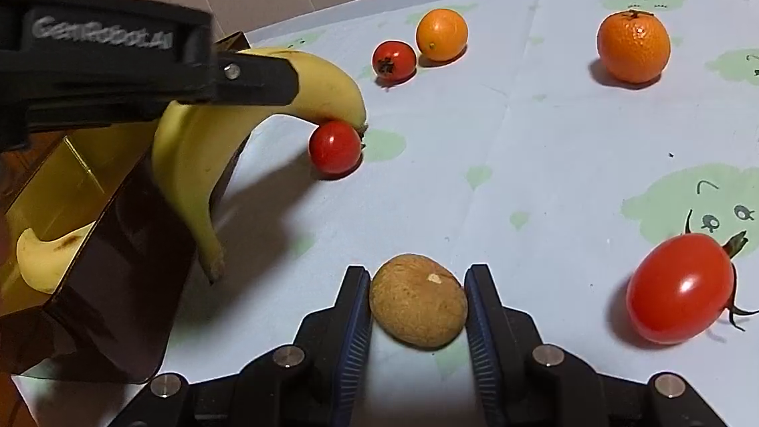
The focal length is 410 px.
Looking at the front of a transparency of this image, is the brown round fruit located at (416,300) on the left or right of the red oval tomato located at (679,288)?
left

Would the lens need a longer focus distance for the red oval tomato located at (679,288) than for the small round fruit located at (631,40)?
no

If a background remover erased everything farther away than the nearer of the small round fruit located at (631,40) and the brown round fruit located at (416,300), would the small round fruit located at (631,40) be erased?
yes

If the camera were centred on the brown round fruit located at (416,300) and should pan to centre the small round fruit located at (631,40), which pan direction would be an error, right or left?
left

